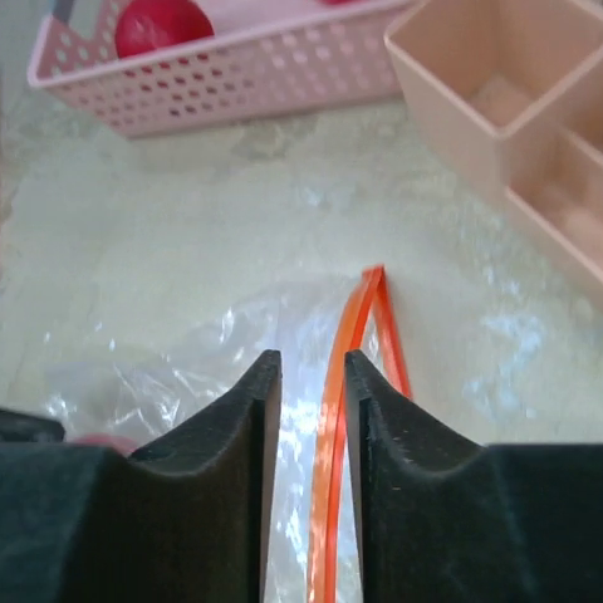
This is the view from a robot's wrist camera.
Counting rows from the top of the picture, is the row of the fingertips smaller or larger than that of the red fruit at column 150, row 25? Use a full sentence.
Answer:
The row number is larger for the fingertips.
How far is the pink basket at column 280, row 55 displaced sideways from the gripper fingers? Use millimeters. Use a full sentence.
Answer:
Lining my fingers up with the pink basket at column 280, row 55 takes a sideways move of 20 mm left.
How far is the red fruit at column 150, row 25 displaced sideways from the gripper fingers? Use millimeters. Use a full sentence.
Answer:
Lining my fingers up with the red fruit at column 150, row 25 takes a sideways move of 112 mm left.
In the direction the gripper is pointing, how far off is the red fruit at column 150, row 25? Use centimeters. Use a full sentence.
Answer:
Along the tool axis, the red fruit at column 150, row 25 sits beyond the tool tip by 27.8 cm.
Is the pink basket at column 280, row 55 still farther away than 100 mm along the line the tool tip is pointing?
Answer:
yes
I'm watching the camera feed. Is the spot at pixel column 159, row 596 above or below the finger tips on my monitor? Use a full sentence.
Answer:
In the 2D image, the spot at pixel column 159, row 596 is below the finger tips.
